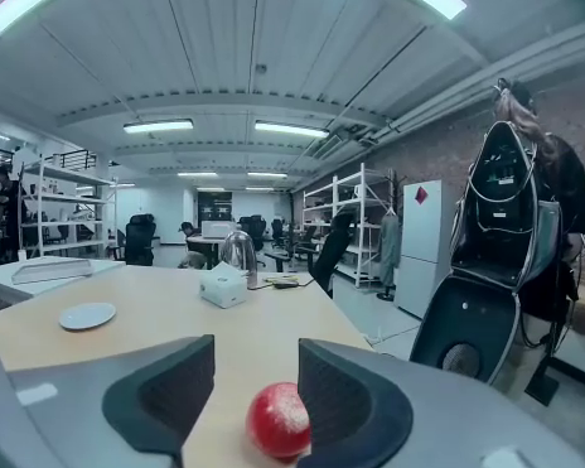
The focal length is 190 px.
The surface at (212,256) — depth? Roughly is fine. 273 centimetres.
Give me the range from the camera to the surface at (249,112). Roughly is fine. 287 centimetres.
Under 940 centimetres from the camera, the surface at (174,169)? Yes.
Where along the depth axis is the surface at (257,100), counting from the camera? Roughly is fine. 239 centimetres.
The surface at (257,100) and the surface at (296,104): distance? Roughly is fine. 57 centimetres.
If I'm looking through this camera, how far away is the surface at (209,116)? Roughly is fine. 286 centimetres.
